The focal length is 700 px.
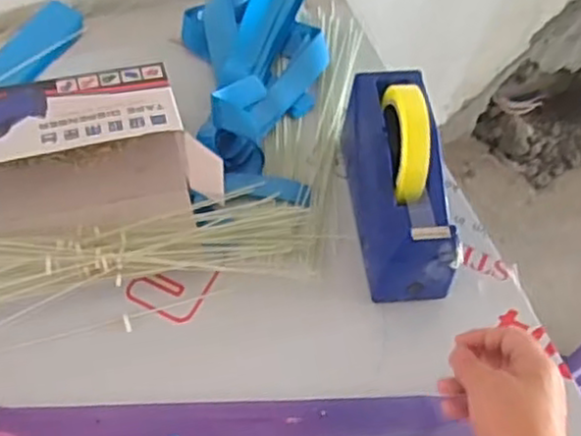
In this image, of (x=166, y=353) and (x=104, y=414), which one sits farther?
(x=166, y=353)

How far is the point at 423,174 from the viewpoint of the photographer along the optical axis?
0.608 m

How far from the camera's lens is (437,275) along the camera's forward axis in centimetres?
61.6

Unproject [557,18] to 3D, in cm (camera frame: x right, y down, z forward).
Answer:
(43.1, -31.7, 120.6)

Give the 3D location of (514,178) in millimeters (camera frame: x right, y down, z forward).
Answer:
(408, -68, 1321)

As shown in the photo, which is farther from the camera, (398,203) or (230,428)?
(398,203)

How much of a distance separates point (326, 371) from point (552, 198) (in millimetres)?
843

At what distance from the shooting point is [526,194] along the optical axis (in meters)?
1.307

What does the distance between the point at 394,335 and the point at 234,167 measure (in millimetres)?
231

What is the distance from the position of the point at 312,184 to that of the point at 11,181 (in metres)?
0.298

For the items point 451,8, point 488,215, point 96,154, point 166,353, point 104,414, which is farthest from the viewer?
point 488,215

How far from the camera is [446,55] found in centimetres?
115.1

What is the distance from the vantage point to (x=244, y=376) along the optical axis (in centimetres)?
61.2

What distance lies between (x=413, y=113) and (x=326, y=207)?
142 millimetres

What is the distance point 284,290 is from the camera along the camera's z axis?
2.094ft

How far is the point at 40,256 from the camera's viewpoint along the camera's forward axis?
0.616 m

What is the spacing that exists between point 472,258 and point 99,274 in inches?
13.88

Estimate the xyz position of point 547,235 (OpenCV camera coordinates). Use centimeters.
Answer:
(44.6, 3.3, 125.0)

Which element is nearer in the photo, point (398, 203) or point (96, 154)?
point (398, 203)

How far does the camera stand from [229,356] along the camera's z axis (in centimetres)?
61.7

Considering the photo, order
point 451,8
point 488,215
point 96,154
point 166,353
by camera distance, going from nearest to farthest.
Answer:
point 166,353 → point 96,154 → point 451,8 → point 488,215

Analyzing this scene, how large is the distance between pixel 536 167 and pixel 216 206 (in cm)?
84.3

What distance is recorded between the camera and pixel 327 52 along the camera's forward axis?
0.815 meters
